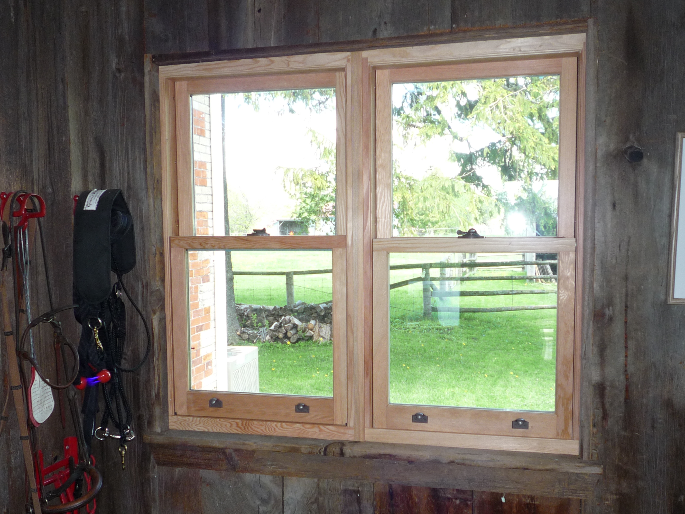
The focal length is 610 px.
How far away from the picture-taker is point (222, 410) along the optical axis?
2.38 meters

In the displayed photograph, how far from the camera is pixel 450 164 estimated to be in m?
2.17

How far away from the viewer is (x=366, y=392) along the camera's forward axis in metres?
2.23

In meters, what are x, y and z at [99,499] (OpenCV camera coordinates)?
(-0.91, 0.90, 2.24)

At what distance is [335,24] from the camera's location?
7.24ft

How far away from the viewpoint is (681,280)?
195 centimetres

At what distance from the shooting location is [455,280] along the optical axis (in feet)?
7.12

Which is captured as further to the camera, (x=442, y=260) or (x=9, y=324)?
(x=442, y=260)

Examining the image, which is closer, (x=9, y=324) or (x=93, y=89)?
(x=9, y=324)

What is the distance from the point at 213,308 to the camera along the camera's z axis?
240 cm

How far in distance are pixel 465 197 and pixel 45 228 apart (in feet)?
4.63

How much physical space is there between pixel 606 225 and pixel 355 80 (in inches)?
38.8

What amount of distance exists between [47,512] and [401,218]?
1.48m

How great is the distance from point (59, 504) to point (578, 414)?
1.79m

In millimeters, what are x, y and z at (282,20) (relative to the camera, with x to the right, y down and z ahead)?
(-216, -845, 2250)

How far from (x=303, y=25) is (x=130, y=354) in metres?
1.39

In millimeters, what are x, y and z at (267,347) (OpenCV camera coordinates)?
(-288, 348, 2346)

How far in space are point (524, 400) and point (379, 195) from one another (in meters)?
0.89

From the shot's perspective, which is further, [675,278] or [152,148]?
[152,148]

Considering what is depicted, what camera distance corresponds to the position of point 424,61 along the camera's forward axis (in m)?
2.16

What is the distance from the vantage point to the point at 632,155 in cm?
198
